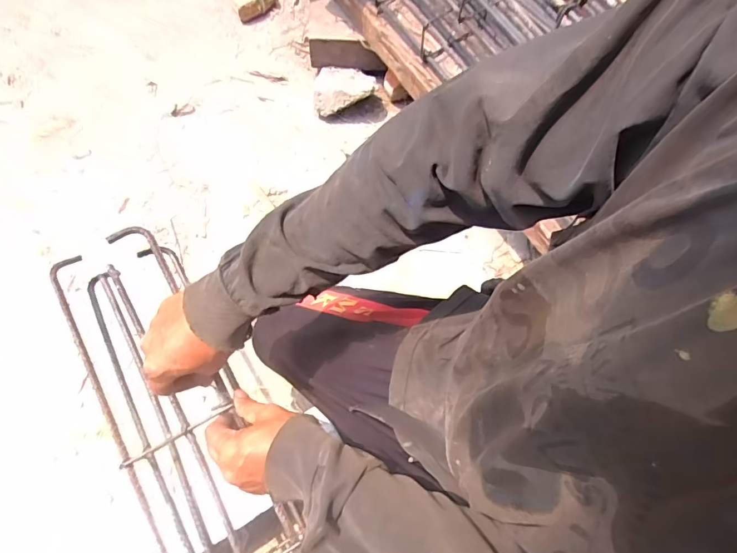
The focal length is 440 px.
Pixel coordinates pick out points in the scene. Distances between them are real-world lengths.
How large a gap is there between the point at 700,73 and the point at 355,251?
0.794ft

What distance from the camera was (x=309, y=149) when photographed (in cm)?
92.7

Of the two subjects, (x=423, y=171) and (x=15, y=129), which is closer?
(x=423, y=171)

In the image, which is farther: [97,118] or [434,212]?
[97,118]

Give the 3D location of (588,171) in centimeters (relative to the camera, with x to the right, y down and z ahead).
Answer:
(11.9, -5.6, 23.6)

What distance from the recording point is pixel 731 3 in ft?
0.60

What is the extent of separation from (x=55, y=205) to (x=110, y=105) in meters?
0.24

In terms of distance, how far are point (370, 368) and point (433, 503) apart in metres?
0.20

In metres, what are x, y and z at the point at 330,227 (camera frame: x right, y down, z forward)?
(-0.030, -0.039, 0.358)

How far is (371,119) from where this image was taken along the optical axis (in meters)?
0.96

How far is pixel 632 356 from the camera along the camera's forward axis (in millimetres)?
193

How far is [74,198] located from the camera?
2.867 ft

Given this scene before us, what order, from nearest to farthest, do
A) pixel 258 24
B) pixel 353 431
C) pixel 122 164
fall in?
pixel 353 431, pixel 122 164, pixel 258 24

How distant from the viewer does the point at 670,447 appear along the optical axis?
0.18 meters

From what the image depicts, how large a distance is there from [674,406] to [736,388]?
2.8 cm

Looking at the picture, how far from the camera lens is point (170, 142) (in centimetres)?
91.3

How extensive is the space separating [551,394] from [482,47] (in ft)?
2.38

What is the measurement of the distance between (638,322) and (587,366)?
35 millimetres

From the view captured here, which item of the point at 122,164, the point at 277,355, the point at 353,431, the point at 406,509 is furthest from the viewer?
the point at 122,164

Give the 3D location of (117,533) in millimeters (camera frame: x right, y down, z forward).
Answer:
(-381, 391, 678)

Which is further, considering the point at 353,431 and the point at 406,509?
the point at 353,431

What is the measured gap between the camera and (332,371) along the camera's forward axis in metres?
0.55

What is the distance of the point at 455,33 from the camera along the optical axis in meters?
0.81
